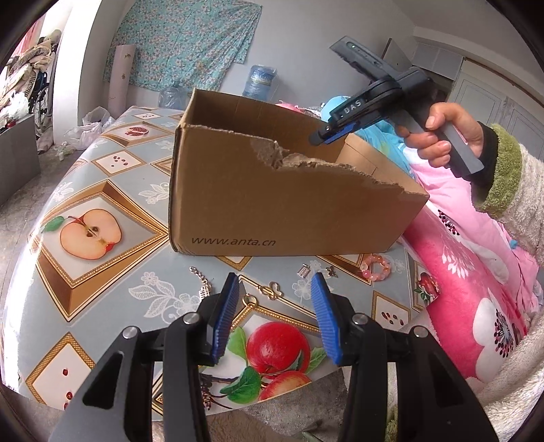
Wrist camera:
Question: How much farther away does the point at [360, 235] sit than the point at [328, 391] (inches)? Just the number.
Answer: 4.4

Question: How much farther away does the point at [240, 94] sit than the point at [283, 300] (inches)? Just the number.
Answer: 67.5

Question: How much farther away does the point at [257, 318] sit than the point at [396, 338] (inches)? Just the number.
Answer: 3.4

Question: Guess how far the point at [416, 127] is from the lens. Answer in inches. Just the number.
Answer: 7.0

